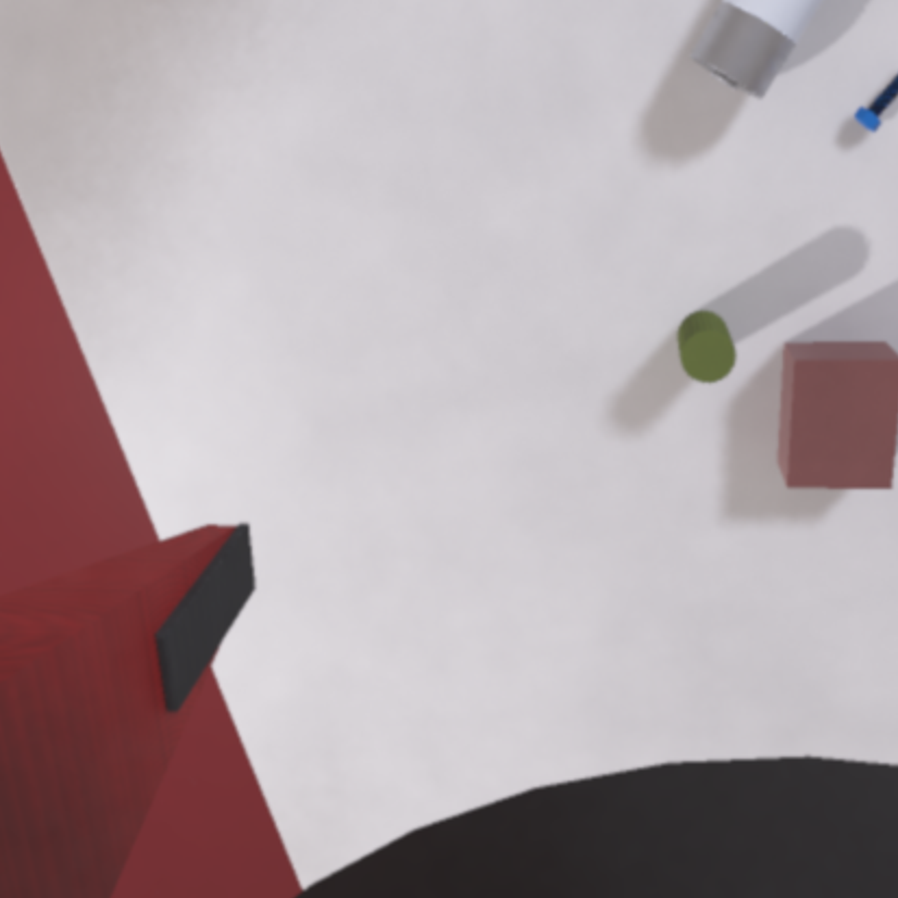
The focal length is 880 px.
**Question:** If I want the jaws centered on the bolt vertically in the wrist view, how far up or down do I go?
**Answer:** up by 5.4 cm

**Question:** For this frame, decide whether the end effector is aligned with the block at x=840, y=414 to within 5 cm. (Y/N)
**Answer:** N

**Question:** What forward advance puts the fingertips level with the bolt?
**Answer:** 19.3 cm

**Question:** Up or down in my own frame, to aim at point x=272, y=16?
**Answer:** up

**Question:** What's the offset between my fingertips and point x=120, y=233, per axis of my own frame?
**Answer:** left by 17.2 cm; up by 0.7 cm; forward by 21.9 cm

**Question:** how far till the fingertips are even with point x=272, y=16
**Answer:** 21.5 cm

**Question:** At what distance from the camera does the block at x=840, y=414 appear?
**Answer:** 28.9 cm

